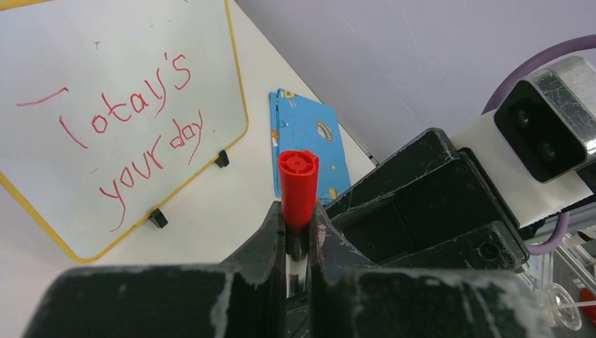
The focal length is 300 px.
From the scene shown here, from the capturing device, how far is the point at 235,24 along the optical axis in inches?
31.40

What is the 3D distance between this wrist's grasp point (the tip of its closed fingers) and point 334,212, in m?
0.038

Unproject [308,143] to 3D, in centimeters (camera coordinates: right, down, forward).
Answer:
(1.4, -6.1, 69.6)

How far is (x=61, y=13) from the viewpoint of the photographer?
28.0 cm

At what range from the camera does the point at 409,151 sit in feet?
0.543

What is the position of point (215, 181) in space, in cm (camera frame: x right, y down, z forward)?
(-15.5, 2.0, 54.0)

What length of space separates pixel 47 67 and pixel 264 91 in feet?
1.555

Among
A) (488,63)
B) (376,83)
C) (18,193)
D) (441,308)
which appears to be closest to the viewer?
(441,308)

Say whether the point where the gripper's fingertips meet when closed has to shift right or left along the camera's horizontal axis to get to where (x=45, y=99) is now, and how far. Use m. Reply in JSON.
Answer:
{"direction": "left", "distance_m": 0.243}

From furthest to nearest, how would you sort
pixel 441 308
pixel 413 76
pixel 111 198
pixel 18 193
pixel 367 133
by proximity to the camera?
pixel 367 133 → pixel 413 76 → pixel 111 198 → pixel 18 193 → pixel 441 308

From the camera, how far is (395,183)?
16.8cm

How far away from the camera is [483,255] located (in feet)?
0.463

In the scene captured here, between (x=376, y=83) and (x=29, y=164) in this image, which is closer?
(x=29, y=164)

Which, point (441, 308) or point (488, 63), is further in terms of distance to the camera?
point (488, 63)

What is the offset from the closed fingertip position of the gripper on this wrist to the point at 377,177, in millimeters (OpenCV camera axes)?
(44, -15, 24)

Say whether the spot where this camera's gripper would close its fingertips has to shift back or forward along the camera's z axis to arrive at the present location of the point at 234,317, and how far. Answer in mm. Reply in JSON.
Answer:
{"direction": "back", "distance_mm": 117}

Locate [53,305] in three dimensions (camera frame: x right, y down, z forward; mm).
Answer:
(-26, 14, 32)

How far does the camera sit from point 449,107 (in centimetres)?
69.7

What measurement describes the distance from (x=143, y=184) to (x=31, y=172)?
0.131 meters

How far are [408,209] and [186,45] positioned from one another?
377mm

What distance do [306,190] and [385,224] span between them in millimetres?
99

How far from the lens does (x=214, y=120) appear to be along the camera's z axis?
1.648 ft

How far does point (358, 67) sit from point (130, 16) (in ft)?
1.880

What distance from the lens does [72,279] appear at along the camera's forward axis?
34 mm

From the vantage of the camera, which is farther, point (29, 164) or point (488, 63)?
point (488, 63)

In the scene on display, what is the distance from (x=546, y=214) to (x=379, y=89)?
67.3cm

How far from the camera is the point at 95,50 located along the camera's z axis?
31.4 cm
